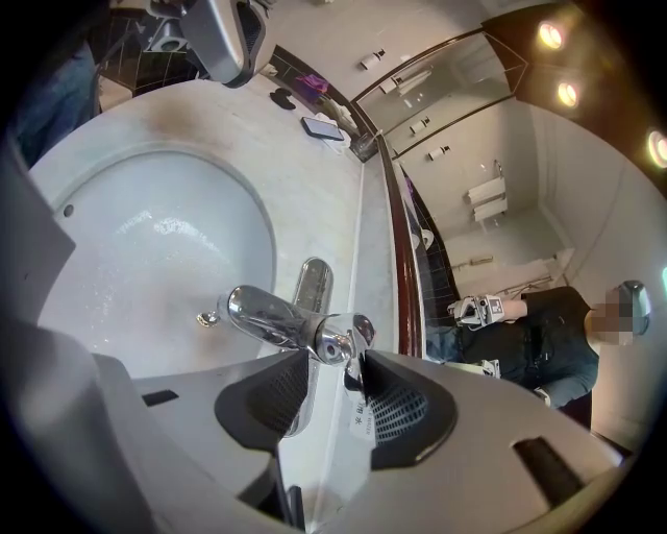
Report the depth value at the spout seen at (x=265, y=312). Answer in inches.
4.1in
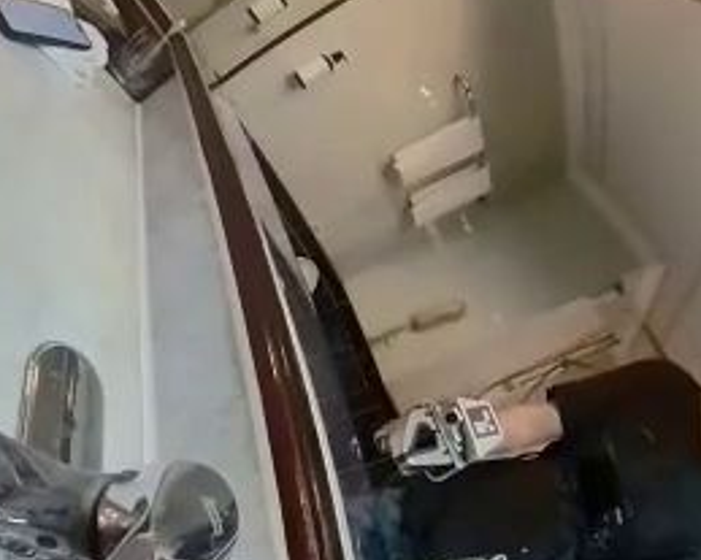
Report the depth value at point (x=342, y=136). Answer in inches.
59.6in
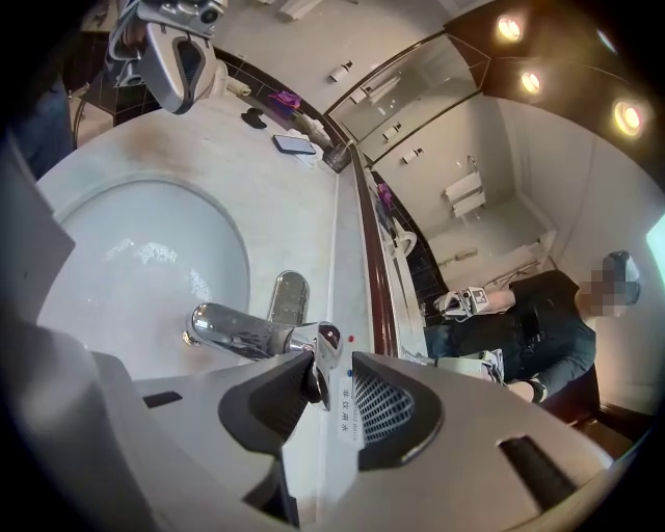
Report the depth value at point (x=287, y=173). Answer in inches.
16.0in
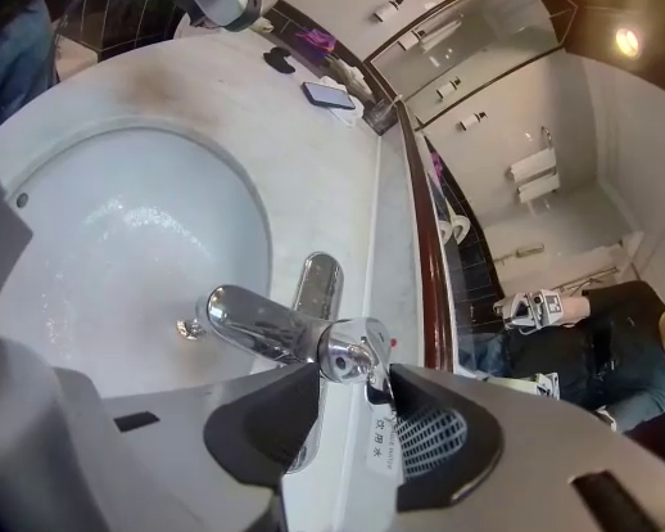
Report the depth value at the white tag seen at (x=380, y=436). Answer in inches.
7.0in
